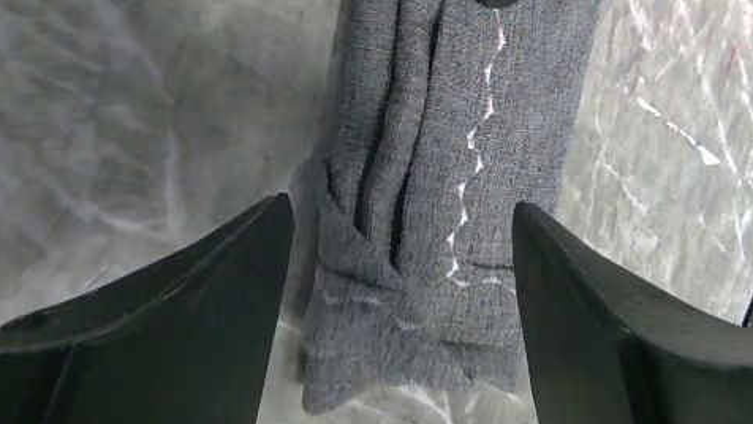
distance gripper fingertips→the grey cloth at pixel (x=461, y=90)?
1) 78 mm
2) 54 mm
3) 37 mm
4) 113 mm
2
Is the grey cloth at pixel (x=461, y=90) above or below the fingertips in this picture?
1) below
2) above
2
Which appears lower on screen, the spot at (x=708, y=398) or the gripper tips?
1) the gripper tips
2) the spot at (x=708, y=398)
2
